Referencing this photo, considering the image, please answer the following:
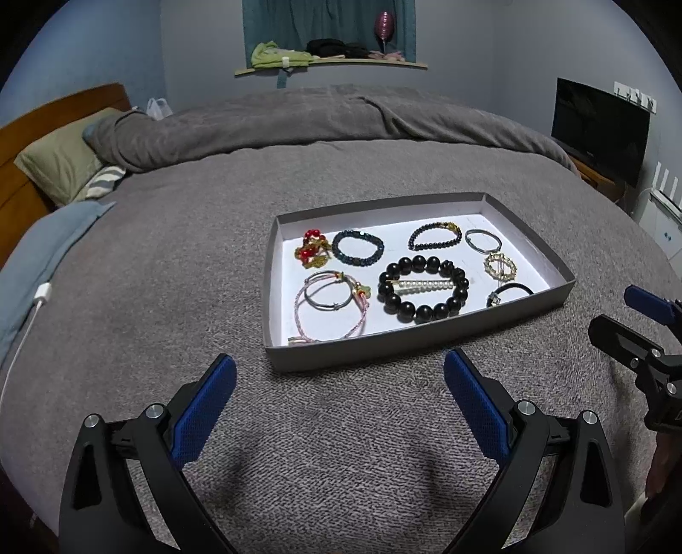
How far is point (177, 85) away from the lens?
4.719 ft

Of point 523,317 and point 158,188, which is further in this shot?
point 158,188

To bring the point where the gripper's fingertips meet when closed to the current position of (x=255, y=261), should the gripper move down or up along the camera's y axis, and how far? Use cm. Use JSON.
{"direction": "up", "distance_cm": 5.8}

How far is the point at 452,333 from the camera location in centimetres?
18.2

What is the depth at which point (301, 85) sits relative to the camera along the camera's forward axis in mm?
1708

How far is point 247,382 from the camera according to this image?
0.588 feet

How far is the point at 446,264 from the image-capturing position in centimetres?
24.8

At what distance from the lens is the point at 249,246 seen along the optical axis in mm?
312

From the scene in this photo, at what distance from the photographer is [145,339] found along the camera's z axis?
0.210m

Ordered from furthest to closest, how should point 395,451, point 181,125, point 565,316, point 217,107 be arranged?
point 217,107, point 181,125, point 565,316, point 395,451

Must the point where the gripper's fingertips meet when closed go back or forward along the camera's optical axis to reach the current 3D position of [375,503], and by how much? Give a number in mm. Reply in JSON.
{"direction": "back", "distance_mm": 21}

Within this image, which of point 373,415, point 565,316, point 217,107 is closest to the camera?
point 373,415

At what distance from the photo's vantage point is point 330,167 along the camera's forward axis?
50.5 centimetres

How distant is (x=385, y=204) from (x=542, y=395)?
0.271 m

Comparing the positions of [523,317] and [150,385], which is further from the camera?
[523,317]

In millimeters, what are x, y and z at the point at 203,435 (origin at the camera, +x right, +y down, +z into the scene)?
(-48, 54, 71)

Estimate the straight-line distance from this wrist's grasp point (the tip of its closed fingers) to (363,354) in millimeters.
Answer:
53

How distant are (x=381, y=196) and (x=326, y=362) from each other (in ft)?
0.957

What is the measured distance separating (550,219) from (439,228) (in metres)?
0.233

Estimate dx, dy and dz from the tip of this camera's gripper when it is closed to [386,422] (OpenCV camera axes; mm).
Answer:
(30, 56, 20)

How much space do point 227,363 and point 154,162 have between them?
3.048 ft

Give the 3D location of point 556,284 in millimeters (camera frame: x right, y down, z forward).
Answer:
(233, 4, 214)

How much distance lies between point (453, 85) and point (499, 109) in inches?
18.69

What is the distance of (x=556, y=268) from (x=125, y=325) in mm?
484

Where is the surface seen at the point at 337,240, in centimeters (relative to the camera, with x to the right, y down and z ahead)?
(-0.4, -4.9, 30.7)

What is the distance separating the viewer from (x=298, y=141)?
66.2 cm
